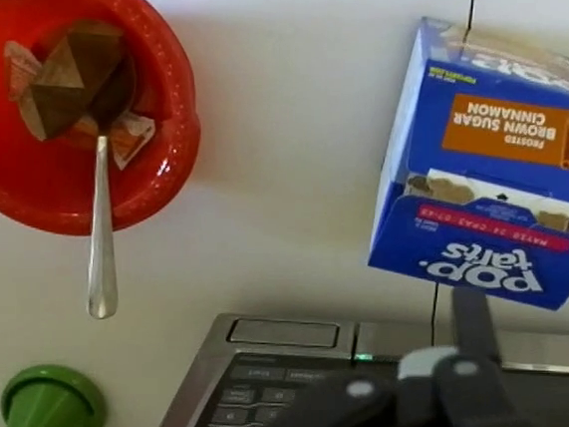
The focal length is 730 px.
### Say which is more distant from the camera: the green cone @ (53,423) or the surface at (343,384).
The green cone @ (53,423).

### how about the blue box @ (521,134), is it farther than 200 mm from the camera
Yes.

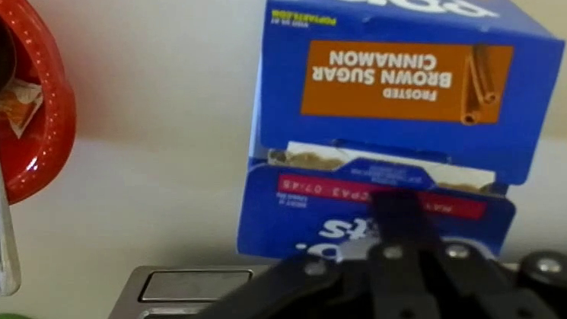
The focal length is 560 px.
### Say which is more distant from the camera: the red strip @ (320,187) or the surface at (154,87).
The surface at (154,87).

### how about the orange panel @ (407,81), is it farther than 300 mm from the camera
No.

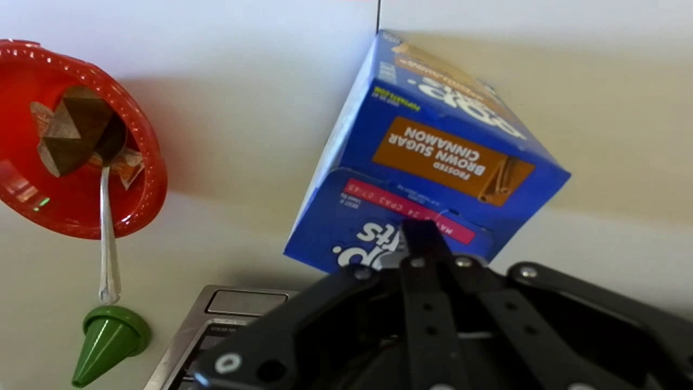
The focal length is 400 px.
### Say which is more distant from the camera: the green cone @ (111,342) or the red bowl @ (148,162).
The green cone.

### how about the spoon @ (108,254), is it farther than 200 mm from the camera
Yes.

